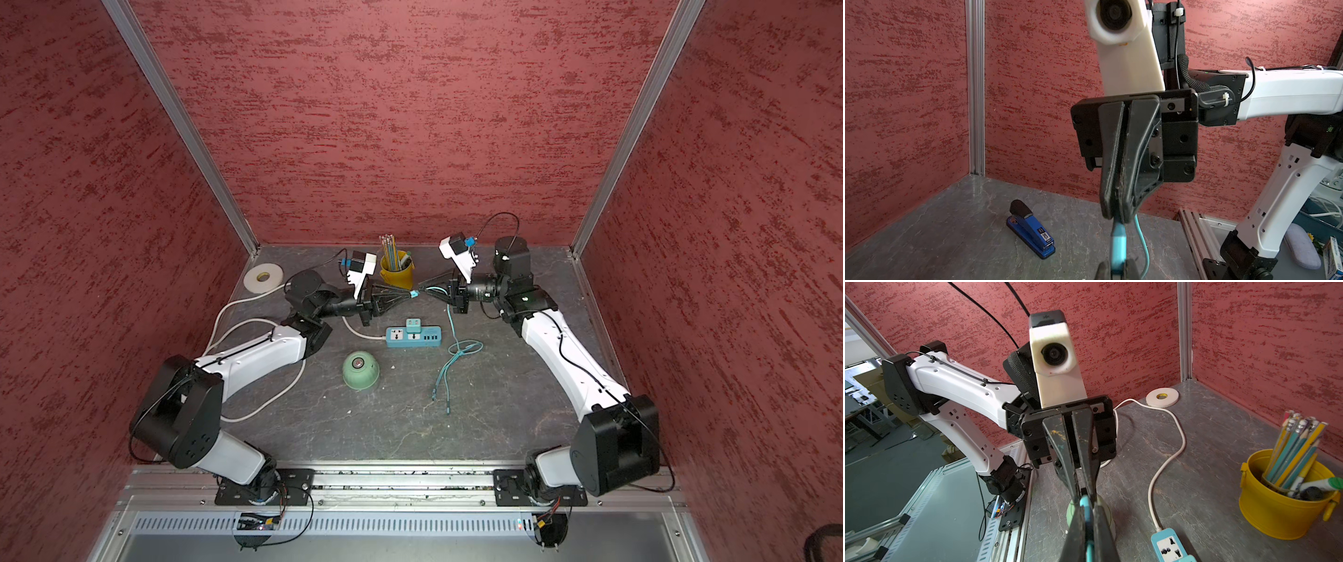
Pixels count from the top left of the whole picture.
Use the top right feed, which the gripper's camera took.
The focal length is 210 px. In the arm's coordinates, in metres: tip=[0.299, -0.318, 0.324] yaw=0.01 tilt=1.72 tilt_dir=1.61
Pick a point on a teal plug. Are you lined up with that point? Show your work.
Teal plug: pixel (1118, 251)
Spot straight below the gripper: (1117, 270)
Offset right in the picture ~ -0.001 m
Offset up in the picture ~ 0.002 m
Picture right, in the arm's axes = (cos(yaw), sin(yaw)) = (cos(0.01), sin(0.01)) = (1.000, 0.010)
Picture up, in the arm's axes = (-sin(yaw), cos(yaw)) = (-0.010, 1.000)
Move = offset right * picture right + offset up * picture up = -0.001 * (1.000, 0.010) + 0.002 * (-0.010, 1.000) = (-0.001, 0.002) m
Target = tip + move = (0.299, -0.318) + (-0.001, 0.002) = (0.298, -0.316) m
Length of the move = sqrt((-0.001)**2 + 0.002**2) = 0.002 m
Lined up (within 0.02 m)? 0.002 < 0.02, so yes
